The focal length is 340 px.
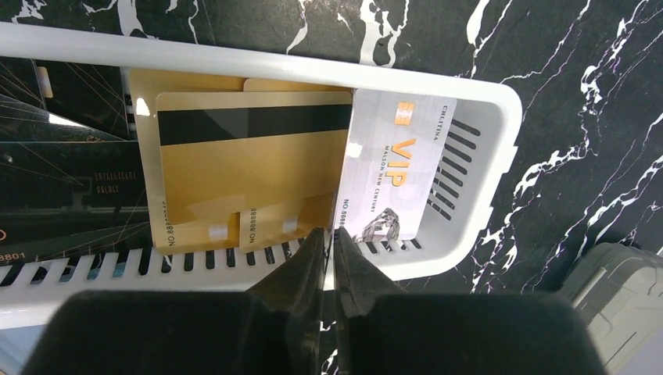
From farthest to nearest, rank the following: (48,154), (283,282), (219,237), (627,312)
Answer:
(627,312) → (219,237) → (48,154) → (283,282)

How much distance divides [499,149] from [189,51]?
146mm

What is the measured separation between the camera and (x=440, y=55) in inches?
6.91

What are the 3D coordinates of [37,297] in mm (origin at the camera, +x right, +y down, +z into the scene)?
(-115, 41, 131)

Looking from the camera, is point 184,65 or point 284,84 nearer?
point 184,65

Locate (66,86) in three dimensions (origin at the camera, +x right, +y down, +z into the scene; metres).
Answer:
(-0.096, -0.038, 0.121)

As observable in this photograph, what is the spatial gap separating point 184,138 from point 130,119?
2.3cm

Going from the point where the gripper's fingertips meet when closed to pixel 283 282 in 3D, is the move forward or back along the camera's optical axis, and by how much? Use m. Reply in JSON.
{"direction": "back", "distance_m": 0.063}

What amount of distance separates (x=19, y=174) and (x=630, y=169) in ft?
1.292

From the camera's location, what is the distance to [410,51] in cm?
16.9

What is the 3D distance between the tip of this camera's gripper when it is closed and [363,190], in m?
0.050

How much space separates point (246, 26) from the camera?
14.2 cm

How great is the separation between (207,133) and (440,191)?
5.29 inches

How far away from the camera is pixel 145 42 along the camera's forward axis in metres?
0.100

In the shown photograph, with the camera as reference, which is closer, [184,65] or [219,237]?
[184,65]

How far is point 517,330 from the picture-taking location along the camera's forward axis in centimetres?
3.2

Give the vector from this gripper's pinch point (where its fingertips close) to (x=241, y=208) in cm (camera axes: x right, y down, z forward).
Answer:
(-4.0, -1.1, 0.9)

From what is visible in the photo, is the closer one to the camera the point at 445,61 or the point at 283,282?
the point at 283,282

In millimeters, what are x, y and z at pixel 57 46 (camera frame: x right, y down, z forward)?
(-75, -40, 92)

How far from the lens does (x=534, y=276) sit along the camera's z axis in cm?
30.8

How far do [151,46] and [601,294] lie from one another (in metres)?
0.368

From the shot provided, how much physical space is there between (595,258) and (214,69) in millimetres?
347

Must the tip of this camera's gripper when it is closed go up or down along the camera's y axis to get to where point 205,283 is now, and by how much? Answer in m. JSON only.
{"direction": "down", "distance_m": 0.022}

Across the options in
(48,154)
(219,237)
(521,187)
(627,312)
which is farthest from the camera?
(627,312)

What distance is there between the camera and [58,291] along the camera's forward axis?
0.441ft

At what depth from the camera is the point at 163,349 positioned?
31 millimetres

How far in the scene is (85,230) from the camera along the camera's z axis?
14.4cm
